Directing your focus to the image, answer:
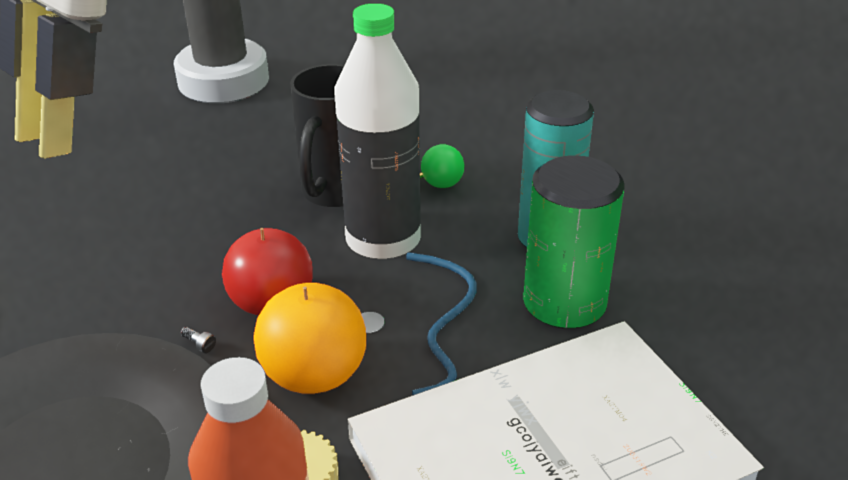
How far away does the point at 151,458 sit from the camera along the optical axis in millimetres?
615

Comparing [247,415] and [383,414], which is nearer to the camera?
[247,415]

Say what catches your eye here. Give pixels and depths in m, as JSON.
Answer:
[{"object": "ball", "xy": [442, 166], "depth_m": 0.845}, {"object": "coin", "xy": [373, 322], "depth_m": 0.722}]

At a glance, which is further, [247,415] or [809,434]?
[809,434]

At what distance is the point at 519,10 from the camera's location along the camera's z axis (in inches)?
47.07

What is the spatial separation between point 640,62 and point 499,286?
0.444 m

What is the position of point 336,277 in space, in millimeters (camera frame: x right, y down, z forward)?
(-73, 31, 769)

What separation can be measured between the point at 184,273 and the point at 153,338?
0.334ft

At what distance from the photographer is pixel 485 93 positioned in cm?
101.9

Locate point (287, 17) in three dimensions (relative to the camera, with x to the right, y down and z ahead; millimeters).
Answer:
(-175, -285, 1184)

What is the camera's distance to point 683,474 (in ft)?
1.902

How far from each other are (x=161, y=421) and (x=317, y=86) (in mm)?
344

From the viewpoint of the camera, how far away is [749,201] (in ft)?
2.793

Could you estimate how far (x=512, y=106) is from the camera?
0.996 meters

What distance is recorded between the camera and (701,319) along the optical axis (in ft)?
2.377

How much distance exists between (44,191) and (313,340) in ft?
1.305

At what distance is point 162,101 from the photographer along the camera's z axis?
101.1cm
